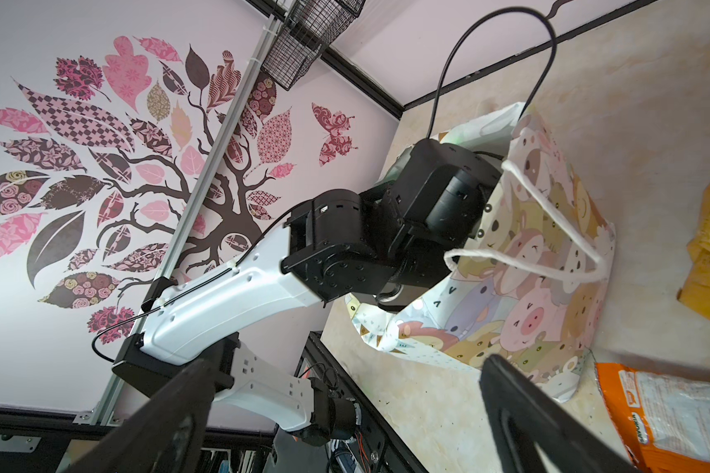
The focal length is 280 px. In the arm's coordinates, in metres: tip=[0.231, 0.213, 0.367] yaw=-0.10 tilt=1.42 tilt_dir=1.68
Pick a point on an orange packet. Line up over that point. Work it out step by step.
Orange packet: at (667, 439)
Going straight down, the gripper lands at: (662, 469)
Gap right in the picture ~ 0.015 m
Gap up in the picture ~ 0.016 m
Picture right, in the arm's axes = (cos(yaw), sin(yaw)) = (cos(-0.10), sin(-0.10)) = (0.995, -0.100)
Picture up, in the arm's axes = (-sin(yaw), cos(yaw)) = (0.100, 0.995)
Move = gap right * picture right + gap up * picture up = 0.015 * (0.995, -0.100) + 0.016 * (0.100, 0.995) = (0.017, 0.014) m
Goal = tip + move = (0.231, 0.213) + (0.017, 0.014) = (0.248, 0.227) m
Distance to move = sqrt(0.017**2 + 0.014**2) = 0.022 m
Lined up already (within 0.02 m)? 0.022 >= 0.02, so no
